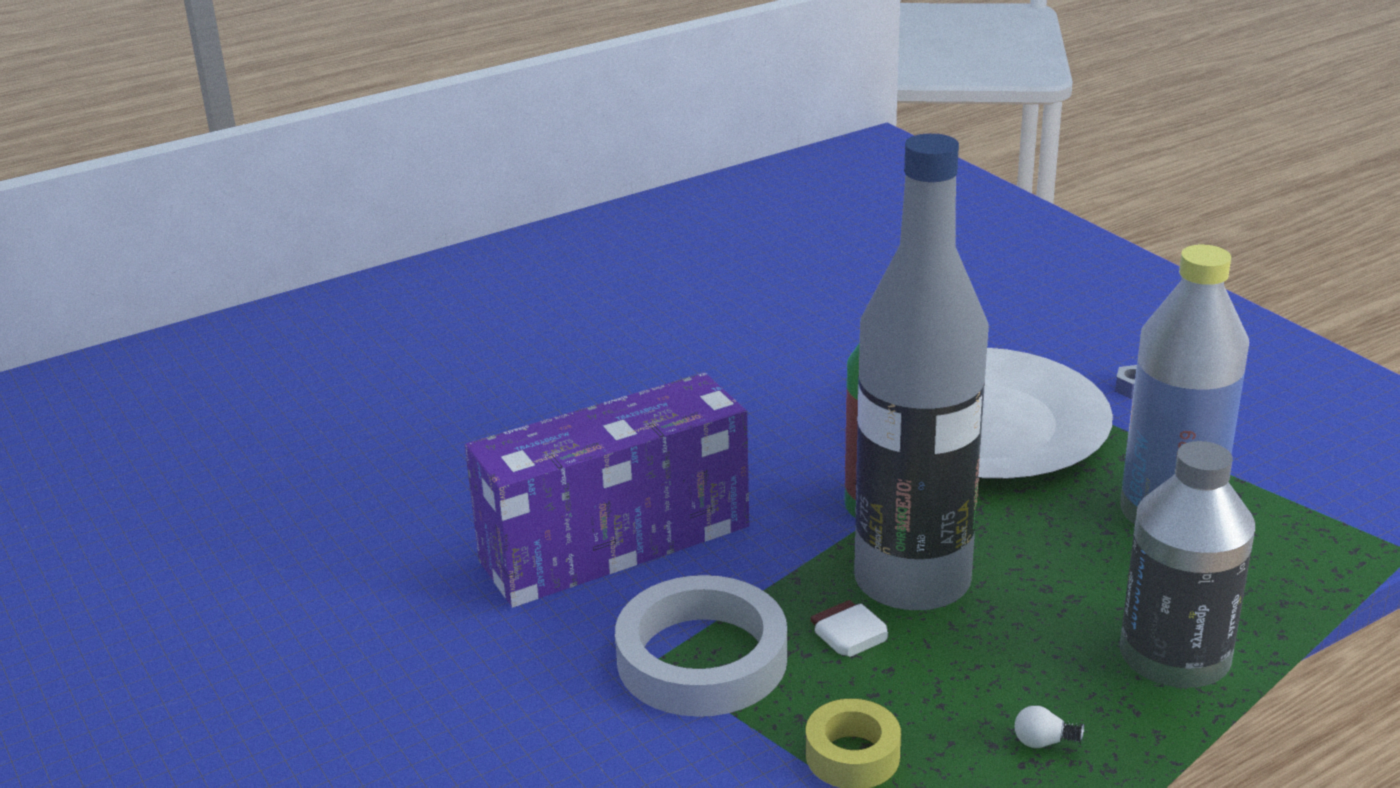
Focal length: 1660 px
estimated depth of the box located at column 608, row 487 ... 106 cm
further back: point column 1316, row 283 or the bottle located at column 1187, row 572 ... point column 1316, row 283
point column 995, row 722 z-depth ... 96 cm
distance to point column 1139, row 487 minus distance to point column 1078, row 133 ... -250 cm
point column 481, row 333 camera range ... 138 cm
